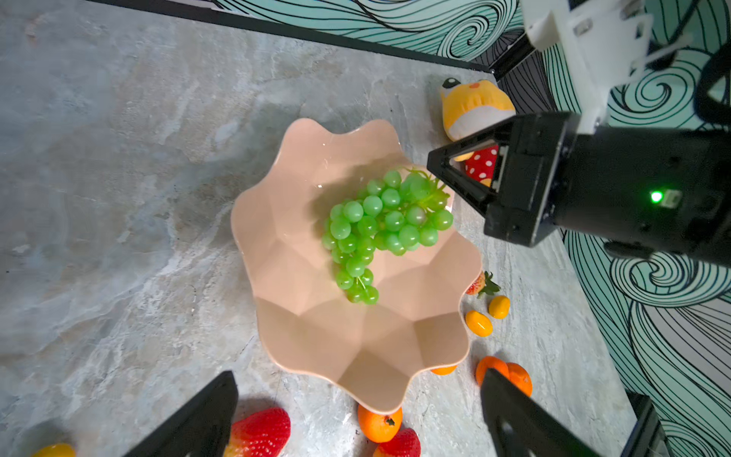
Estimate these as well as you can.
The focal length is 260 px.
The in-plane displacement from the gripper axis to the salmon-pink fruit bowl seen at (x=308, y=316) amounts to 4.4cm left and 7.7cm down.
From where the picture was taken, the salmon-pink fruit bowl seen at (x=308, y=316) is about 23.0cm away.
